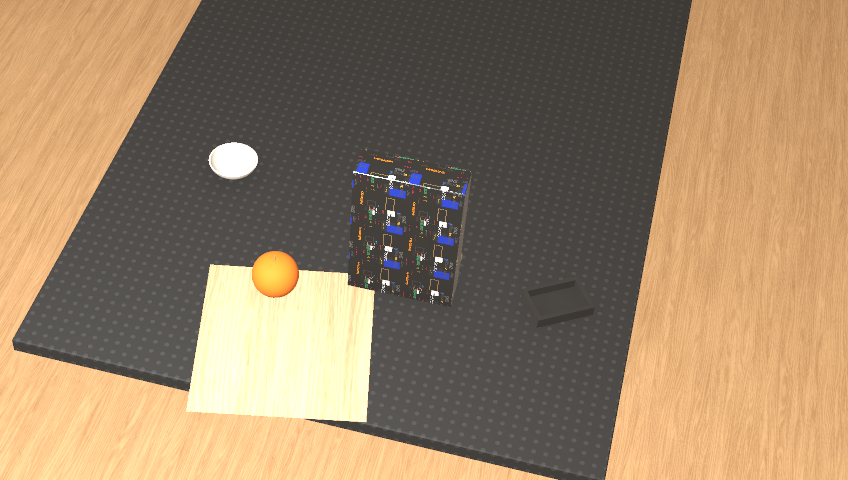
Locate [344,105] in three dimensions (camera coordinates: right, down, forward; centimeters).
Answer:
(-15.3, -25.9, 281.4)

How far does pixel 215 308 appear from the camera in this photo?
8.047 feet

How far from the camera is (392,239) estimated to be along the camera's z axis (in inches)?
94.41

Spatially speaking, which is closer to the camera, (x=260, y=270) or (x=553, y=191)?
(x=260, y=270)

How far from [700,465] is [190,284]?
1.261 meters

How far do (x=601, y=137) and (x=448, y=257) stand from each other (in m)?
0.551

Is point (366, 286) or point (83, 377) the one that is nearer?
point (366, 286)

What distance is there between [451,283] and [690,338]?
3.647 ft

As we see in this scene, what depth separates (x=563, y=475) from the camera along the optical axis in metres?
2.291

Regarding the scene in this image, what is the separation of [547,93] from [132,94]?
137.3 centimetres

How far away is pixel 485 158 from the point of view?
274.2cm

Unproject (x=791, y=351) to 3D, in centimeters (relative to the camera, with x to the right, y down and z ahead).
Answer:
(84.9, 25.8, 338.0)

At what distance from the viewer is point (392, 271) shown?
2455mm

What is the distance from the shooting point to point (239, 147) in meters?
2.691

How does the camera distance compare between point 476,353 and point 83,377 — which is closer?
point 476,353

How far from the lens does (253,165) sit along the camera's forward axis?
2.669 metres

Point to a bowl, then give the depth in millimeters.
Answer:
[233, 160], 2687 millimeters

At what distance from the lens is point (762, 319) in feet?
11.285
